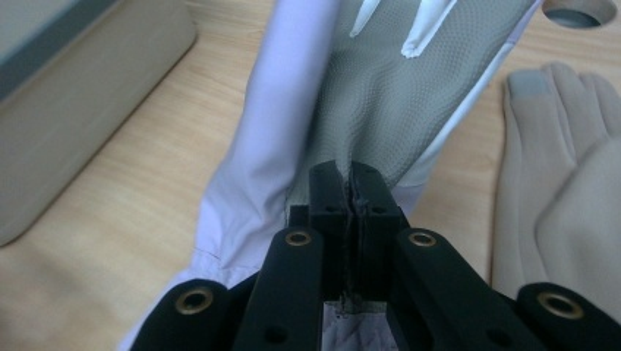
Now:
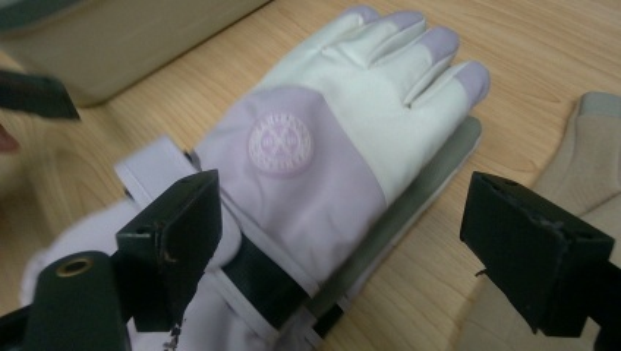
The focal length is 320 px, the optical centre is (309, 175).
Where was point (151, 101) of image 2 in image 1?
[80, 214]
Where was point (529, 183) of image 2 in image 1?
[492, 179]
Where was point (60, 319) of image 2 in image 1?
on the gripper
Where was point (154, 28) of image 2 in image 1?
[56, 137]
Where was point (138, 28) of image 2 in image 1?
[36, 144]
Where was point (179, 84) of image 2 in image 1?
[106, 184]
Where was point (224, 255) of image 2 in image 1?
out of view
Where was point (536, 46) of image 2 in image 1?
hidden
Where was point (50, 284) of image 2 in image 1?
on the gripper
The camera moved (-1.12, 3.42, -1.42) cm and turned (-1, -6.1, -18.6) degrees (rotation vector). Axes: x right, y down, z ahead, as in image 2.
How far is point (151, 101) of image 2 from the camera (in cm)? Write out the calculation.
Match in image 1: (80, 214)
Lens distortion: small
Without the rotation = (80, 214) rotated by (1, 6.1, 18.6) degrees = (128, 141)
Parallax in y = 141 - 101 = 40 px
Pixels from centre = 141 - 175 = -34 px
Depth = (focal length * move down - pixels from centre * move ahead) / parallax = (320 * 3.42 - (-34) * (-1.42)) / 40 = (1094.4 - 48.28) / 40 = 1046.12 / 40 = 26.2 cm
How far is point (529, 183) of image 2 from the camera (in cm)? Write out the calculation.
Match in image 1: (492, 179)
Lens distortion: small
Without the rotation = (492, 179) rotated by (1, 6.1, 18.6) degrees = (528, 241)
Parallax in y = 241 - 183 = 58 px
Pixels from centre = 241 - 175 = 66 px
Depth = (focal length * move down - pixels from centre * move ahead) / parallax = (320 * 3.42 - 66 * (-1.42)) / 58 = (1094.4 - (-93.72)) / 58 = 1188.12 / 58 = 20.5 cm
